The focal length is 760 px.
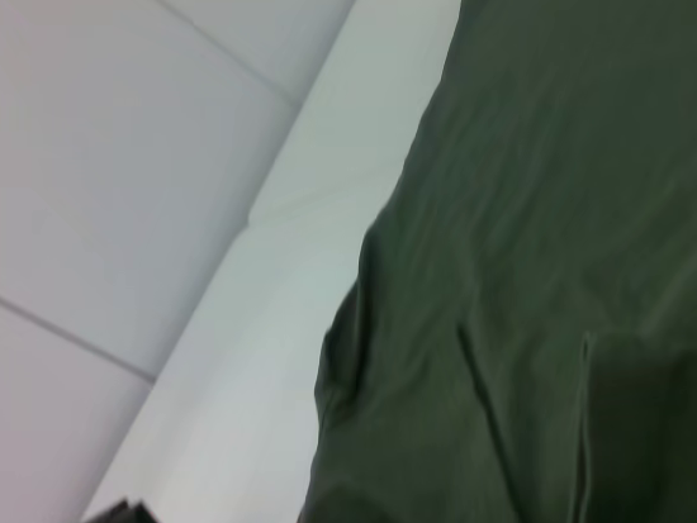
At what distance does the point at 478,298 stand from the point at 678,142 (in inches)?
4.96

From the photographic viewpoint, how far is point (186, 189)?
88.5cm

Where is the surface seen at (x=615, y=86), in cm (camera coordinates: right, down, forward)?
(14.6, -9.6, 42.0)

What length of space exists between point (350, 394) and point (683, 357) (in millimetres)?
209

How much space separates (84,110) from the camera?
844 millimetres

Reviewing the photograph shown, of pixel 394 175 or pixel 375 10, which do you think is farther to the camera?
pixel 375 10

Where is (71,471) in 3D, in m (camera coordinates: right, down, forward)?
(-0.279, 0.212, 0.789)

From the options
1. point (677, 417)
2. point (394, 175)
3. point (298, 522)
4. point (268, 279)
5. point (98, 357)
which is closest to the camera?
point (677, 417)

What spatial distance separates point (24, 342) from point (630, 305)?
2.106 ft

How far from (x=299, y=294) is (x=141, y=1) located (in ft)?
1.521

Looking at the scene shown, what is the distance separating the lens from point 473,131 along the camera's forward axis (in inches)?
20.67

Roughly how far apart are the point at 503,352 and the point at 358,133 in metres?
0.399

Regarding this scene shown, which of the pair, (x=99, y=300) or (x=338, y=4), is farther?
(x=338, y=4)

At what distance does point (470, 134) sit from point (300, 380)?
0.207 metres

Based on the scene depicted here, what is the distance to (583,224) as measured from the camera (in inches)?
14.87

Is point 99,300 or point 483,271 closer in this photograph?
point 483,271

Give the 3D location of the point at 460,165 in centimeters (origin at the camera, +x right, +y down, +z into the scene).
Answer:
(7.5, -6.5, 51.3)

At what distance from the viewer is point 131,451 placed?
30.00 inches

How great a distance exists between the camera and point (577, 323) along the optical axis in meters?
0.343

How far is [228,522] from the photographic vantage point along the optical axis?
518 mm

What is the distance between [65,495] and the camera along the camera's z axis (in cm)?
78.4

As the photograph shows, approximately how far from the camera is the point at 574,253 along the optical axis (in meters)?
0.371

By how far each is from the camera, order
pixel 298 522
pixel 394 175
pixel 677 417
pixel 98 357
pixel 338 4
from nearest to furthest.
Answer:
pixel 677 417 < pixel 298 522 < pixel 394 175 < pixel 98 357 < pixel 338 4
